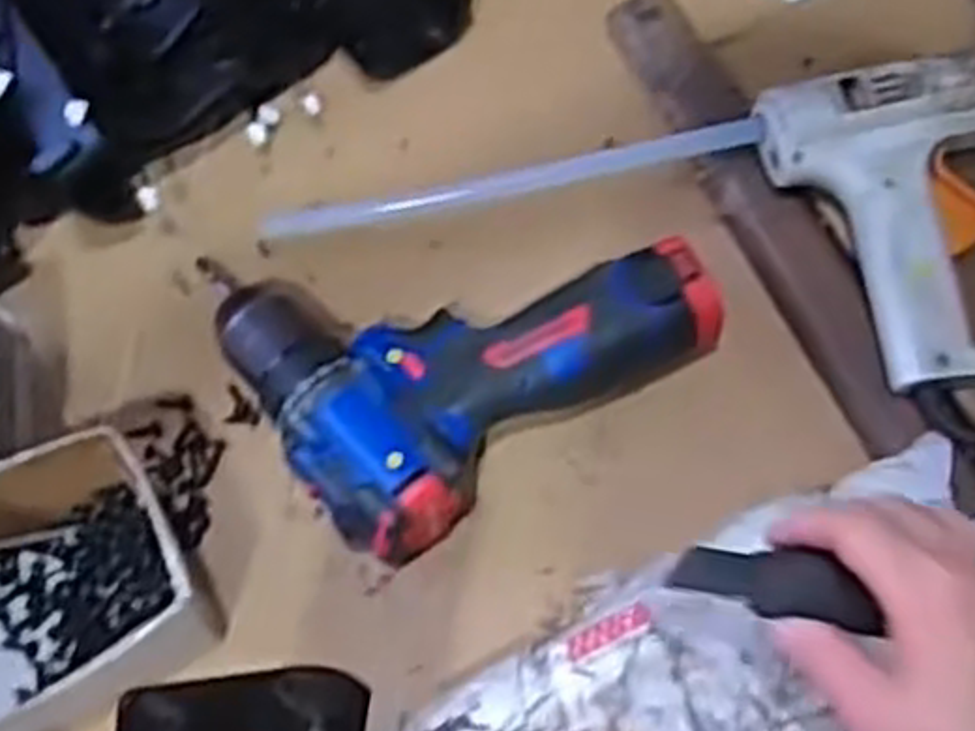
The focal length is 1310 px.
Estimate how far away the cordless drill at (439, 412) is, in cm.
61.3
